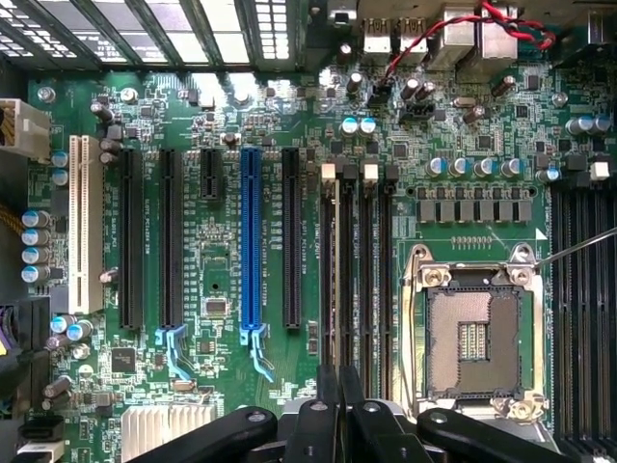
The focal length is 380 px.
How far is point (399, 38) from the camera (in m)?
0.188
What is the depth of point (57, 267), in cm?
19.3
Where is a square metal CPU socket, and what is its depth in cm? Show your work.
Pixel: (472, 333)
Opposite edges: (473, 261), (473, 407)
Apparent size = 407 − 261 = 146 px
True size ≈ 7.7 cm
Distance = focal length × true size / apparent size = 380 × 7.7 / 146 = 20.0 cm
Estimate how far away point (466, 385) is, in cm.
19.8
